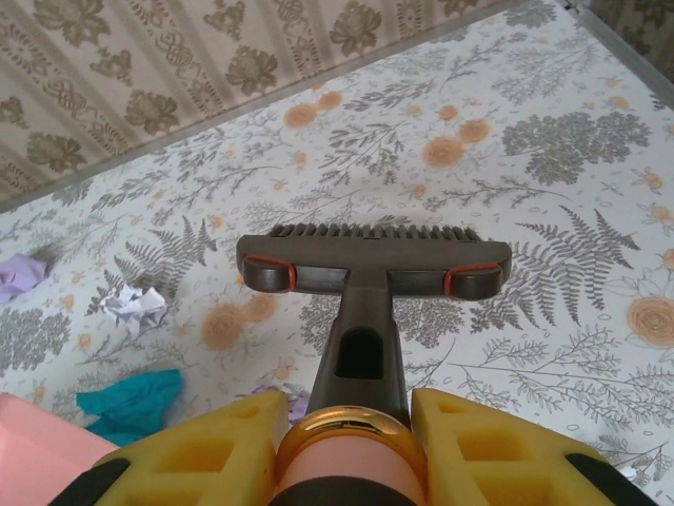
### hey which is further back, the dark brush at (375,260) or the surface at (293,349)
The surface at (293,349)

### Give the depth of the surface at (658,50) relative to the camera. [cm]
45.8 centimetres

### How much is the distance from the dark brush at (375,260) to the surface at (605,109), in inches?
14.3 inches

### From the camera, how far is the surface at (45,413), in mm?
215 millimetres

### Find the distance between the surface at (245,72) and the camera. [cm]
52.0 centimetres

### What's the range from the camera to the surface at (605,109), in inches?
16.0 inches

